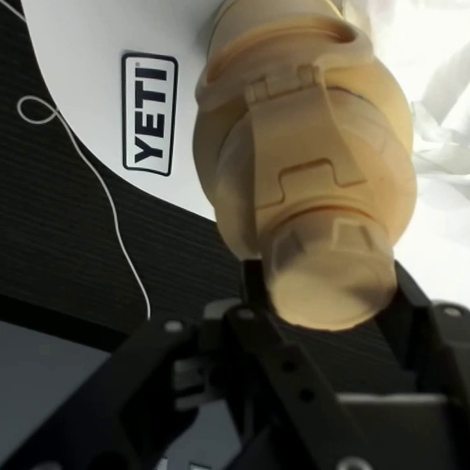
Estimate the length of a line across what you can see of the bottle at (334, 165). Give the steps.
Physical size ≈ 7.9 cm
Edges: (196, 165), (411, 165)
Size in the image = 411 − 196 = 215 px
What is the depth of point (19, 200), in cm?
127.2
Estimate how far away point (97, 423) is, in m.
0.088
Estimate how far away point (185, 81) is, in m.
0.370
